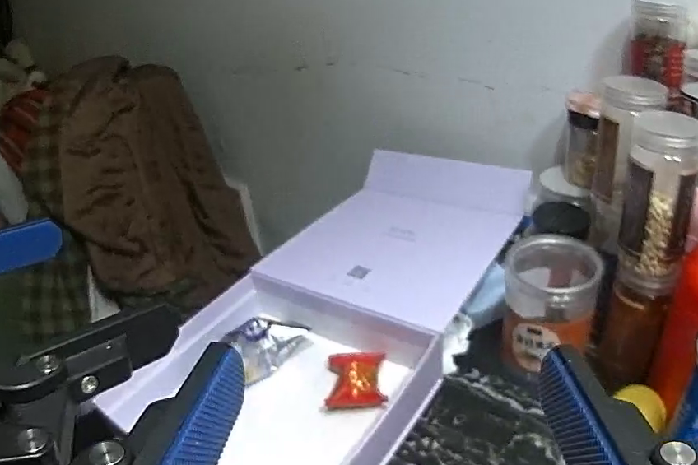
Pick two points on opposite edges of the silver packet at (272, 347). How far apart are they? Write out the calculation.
Actual size ≈ 5.3 cm
Edge pixels: (254, 317), (283, 364)
Size in the image = sqrt((283 - 254)^2 + (364 - 317)^2) = 55 px
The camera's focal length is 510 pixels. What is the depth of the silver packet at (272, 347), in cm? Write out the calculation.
Depth = focal length * actual size / size in the image = 510 * 5.3 / 55 = 49.1 cm
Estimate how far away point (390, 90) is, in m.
0.702
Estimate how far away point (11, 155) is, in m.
0.715
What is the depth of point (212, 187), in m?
1.001
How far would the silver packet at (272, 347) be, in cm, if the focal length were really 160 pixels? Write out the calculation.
Depth = focal length * actual size / size in the image = 160 * 5.3 / 55 = 15.4 cm
